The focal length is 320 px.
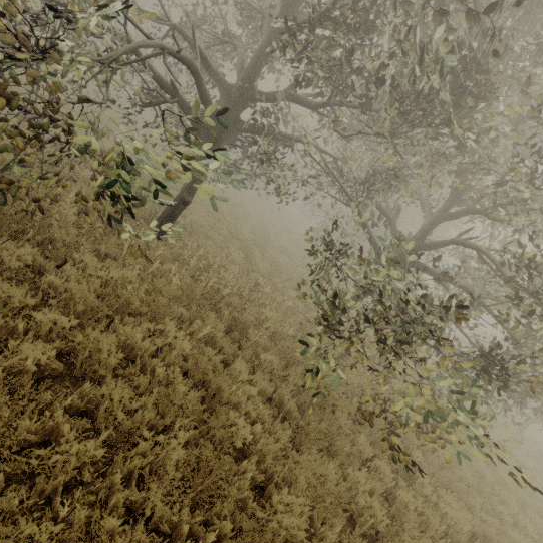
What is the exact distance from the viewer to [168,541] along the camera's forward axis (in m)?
3.16

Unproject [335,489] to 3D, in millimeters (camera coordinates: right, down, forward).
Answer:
(892, 3011, 4322)

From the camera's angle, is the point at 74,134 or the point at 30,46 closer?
the point at 30,46

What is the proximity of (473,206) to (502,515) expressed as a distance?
7.49 meters

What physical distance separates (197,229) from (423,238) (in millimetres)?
6877

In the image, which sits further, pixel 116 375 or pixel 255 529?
pixel 116 375

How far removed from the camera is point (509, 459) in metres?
11.8

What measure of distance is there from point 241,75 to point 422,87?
15.7 feet

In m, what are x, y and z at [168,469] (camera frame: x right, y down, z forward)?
(-1.03, 1.99, 3.19)

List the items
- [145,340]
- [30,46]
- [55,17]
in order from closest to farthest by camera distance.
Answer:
[55,17], [30,46], [145,340]

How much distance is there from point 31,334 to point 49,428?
3.74 feet

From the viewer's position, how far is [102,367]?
410 cm

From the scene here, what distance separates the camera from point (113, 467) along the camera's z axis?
3.19 m

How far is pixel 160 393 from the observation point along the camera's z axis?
4288 millimetres

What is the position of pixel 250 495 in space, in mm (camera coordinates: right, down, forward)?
(-248, 2700, 3798)

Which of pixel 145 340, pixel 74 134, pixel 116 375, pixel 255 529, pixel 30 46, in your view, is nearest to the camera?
pixel 30 46

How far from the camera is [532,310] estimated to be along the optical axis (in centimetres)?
463

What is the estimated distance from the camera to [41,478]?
2.72 metres

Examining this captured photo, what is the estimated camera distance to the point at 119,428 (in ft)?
11.5

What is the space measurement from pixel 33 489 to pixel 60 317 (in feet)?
6.26

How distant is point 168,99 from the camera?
693 centimetres

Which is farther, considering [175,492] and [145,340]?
[145,340]

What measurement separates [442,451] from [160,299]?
775 cm
